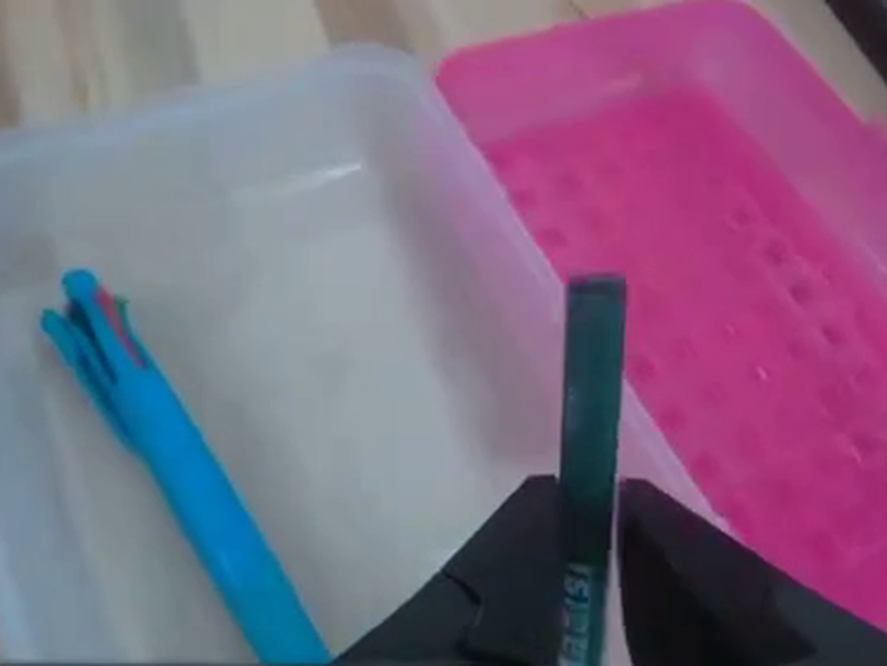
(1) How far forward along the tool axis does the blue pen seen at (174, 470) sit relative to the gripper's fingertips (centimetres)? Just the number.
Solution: 6.1
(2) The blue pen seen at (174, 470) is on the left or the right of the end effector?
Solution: left
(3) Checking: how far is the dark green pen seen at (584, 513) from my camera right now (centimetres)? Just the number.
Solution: 9.9
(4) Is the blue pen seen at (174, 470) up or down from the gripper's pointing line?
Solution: down
